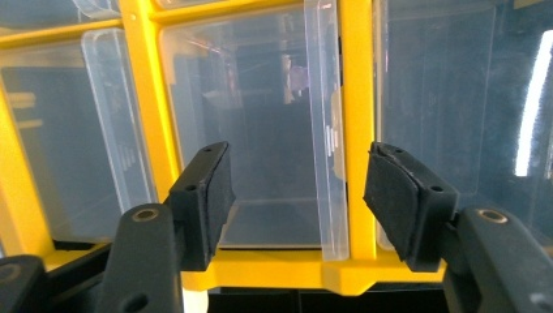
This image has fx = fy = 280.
[request] Depth reading at the point at (244, 264)? In centimeters, please.
[reply] 14.2
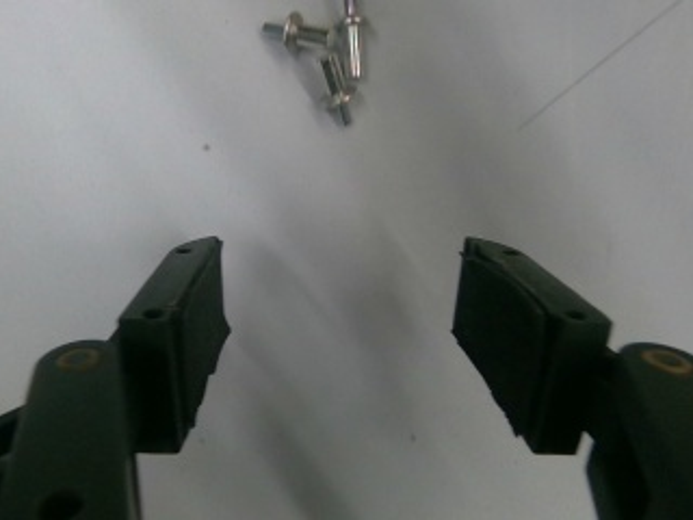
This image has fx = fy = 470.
[request] Depth reading at the point at (540, 193)? In centimeters, please.
[reply] 12.8
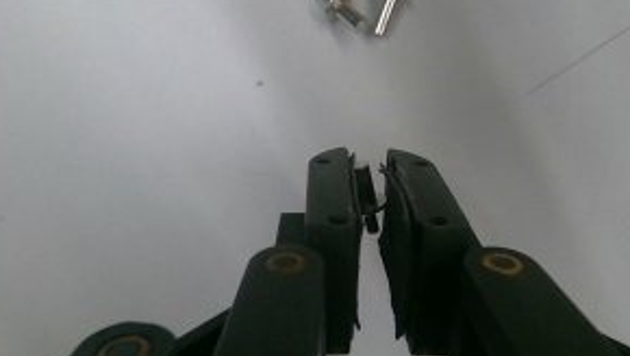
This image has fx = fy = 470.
[request] Depth reading at the point at (339, 70)? In centimeters, please.
[reply] 13.5
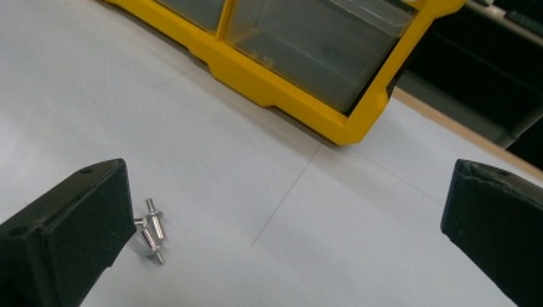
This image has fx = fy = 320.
[request] Depth reading at the point at (443, 263)? In centimeters, please.
[reply] 20.6
